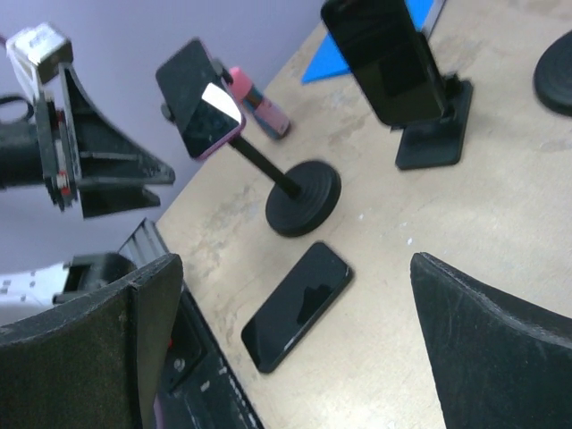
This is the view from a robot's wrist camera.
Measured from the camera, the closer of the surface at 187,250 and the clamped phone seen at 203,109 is the clamped phone seen at 203,109.
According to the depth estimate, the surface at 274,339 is 41.2 centimeters from the camera.
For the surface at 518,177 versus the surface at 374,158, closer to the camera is the surface at 518,177.
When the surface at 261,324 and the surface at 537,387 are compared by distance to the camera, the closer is the surface at 537,387.
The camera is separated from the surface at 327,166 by 49.0 centimeters.
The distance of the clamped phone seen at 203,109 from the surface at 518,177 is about 31.2 centimeters.
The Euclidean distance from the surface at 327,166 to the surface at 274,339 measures 21.8 centimeters.
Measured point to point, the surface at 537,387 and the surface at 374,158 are 41.5 centimeters apart.
